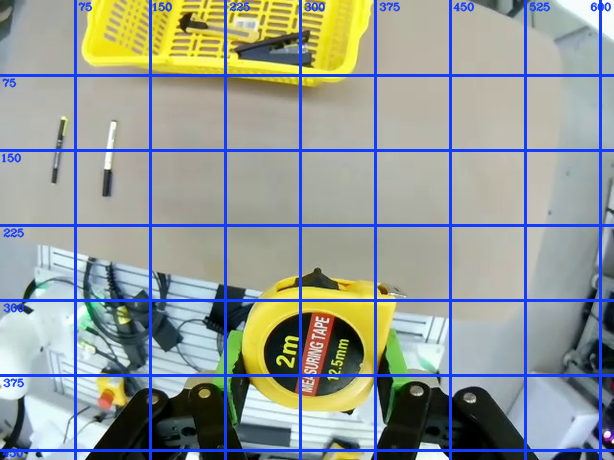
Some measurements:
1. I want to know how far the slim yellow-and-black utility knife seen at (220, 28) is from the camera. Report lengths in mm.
approximately 490 mm
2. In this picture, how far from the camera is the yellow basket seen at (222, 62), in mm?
approximately 343 mm
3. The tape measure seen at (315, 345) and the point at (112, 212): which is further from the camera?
the point at (112, 212)
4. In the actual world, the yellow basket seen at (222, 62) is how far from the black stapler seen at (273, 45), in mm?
approximately 182 mm
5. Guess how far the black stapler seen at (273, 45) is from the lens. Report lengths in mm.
approximately 484 mm
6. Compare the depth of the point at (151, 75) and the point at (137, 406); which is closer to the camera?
the point at (137, 406)
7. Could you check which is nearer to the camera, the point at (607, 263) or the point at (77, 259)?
the point at (77, 259)
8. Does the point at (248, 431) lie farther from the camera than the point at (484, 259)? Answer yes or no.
yes
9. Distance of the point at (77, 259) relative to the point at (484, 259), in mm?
approximately 894 mm
